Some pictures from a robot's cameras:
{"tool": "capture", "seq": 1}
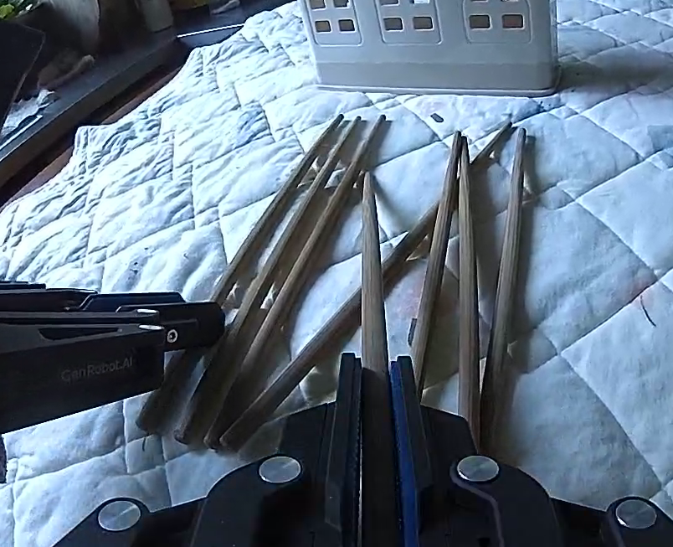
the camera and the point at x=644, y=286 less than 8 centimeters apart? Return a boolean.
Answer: false
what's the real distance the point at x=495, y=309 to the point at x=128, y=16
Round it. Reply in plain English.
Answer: The actual distance between the point at x=495, y=309 and the point at x=128, y=16 is close to 100 centimeters.
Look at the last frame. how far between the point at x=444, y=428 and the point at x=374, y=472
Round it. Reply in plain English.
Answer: Straight-line distance, the point at x=444, y=428 to the point at x=374, y=472: 2 centimeters.
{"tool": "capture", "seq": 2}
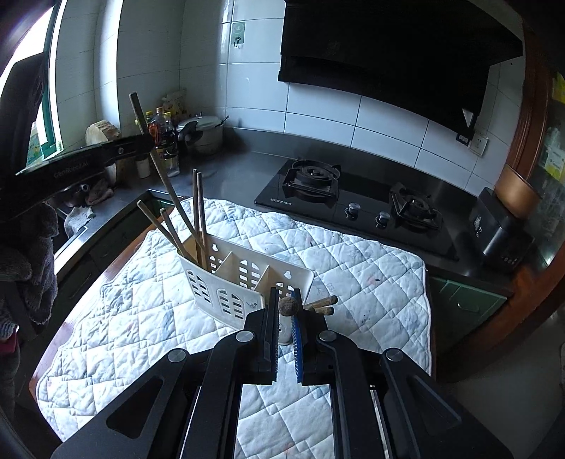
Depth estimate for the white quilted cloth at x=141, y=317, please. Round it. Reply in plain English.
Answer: The depth of the white quilted cloth at x=141, y=317 is 34 centimeters.
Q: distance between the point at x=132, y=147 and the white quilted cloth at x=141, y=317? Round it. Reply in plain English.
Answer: The point at x=132, y=147 and the white quilted cloth at x=141, y=317 sit about 33 centimeters from each other.
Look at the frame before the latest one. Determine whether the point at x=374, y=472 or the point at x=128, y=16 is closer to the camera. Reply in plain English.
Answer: Between the point at x=374, y=472 and the point at x=128, y=16, the lens is nearest to the point at x=374, y=472.
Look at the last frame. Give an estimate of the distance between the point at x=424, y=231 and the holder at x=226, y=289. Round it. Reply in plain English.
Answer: In the real scene, the point at x=424, y=231 and the holder at x=226, y=289 are separated by 72 centimeters, point to point.
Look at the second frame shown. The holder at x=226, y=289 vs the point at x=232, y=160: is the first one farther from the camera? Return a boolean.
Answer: false
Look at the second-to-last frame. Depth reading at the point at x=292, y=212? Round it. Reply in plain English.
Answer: In camera coordinates, the point at x=292, y=212 has a depth of 27 centimeters.
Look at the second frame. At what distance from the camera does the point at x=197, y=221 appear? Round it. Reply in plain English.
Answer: The point at x=197, y=221 appears at a camera distance of 31 centimeters.
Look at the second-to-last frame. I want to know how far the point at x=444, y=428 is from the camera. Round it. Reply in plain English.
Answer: The camera sees the point at x=444, y=428 at a depth of 10 centimeters.
